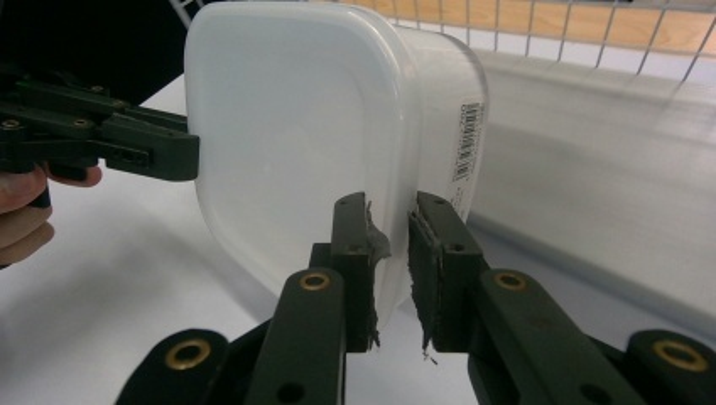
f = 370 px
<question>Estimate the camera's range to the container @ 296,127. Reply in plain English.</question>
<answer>From where the picture was taken, the container @ 296,127 is about 144 mm away.</answer>
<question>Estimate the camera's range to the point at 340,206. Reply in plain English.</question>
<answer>From where the picture was taken, the point at 340,206 is about 98 mm away.</answer>
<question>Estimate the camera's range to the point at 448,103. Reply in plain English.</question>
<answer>From where the picture was taken, the point at 448,103 is about 115 mm away.</answer>
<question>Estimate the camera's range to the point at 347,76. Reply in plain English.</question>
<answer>From where the picture was taken, the point at 347,76 is about 107 mm away.</answer>
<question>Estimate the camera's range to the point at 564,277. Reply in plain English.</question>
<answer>From where the picture was taken, the point at 564,277 is about 194 mm away.</answer>
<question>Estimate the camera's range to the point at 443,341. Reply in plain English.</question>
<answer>From where the picture was taken, the point at 443,341 is about 79 mm away.</answer>
